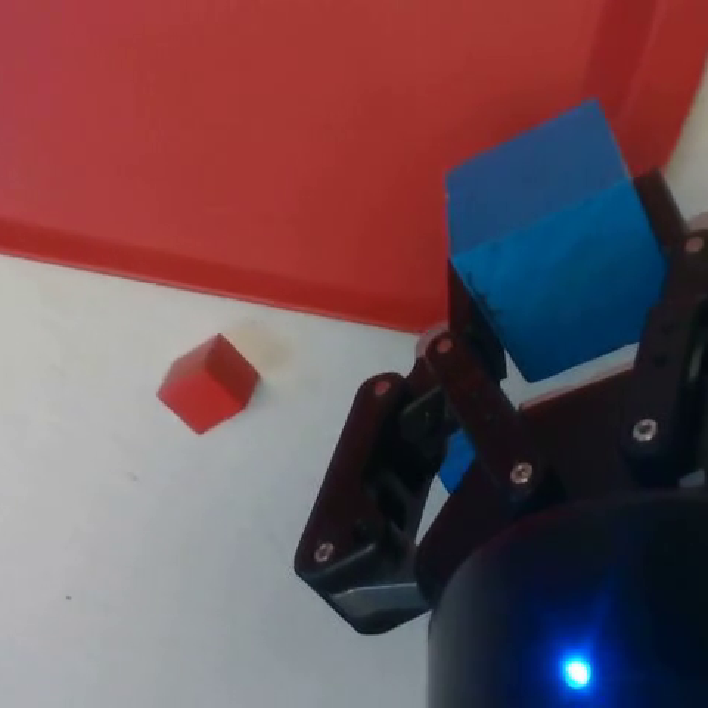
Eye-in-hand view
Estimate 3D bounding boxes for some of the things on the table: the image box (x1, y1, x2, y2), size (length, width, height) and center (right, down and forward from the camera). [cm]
- red cube: [158, 335, 260, 434]; [3.2, 3.1, 2.8]; [-6.6, 1.1, 42.4] cm

